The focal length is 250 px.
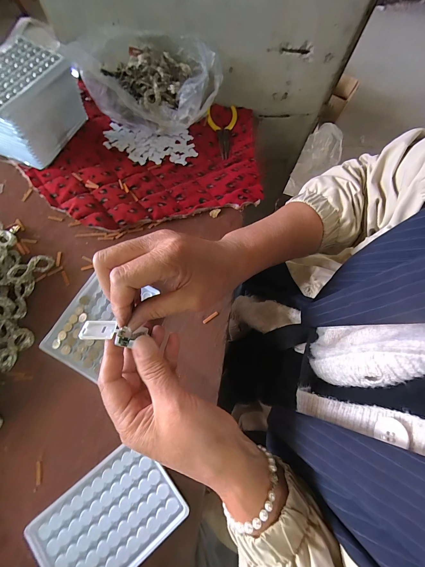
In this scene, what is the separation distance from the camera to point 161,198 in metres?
0.369

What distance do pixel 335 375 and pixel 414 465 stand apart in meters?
0.082

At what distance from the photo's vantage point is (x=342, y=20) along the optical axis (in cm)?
31.7

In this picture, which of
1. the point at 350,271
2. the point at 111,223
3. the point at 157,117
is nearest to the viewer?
the point at 350,271

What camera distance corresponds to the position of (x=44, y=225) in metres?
0.358

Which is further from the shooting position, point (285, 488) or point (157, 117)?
point (157, 117)

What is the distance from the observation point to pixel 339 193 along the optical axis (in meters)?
0.293

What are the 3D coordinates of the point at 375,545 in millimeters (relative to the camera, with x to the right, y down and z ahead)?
(103, 166, 156)

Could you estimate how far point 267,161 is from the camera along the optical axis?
538mm

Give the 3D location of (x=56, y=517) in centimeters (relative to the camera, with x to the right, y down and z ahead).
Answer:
(-15.3, 23.0, 24.3)

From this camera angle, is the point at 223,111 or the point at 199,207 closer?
the point at 199,207

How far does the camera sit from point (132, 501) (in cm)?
25.2

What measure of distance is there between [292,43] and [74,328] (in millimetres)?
480

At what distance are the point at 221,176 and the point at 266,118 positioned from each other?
17.2 centimetres

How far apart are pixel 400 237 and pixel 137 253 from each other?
214mm

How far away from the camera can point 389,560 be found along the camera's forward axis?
0.484ft

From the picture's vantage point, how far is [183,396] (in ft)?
0.642

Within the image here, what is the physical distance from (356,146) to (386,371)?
151.3cm

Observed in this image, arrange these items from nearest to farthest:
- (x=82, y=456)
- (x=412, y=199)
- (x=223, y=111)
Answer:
(x=412, y=199), (x=82, y=456), (x=223, y=111)

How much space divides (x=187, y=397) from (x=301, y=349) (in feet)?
0.640

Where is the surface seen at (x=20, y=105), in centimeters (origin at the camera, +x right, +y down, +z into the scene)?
(-23.9, -22.2, 30.8)

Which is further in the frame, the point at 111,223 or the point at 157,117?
the point at 157,117

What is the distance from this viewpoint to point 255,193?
38.6 centimetres
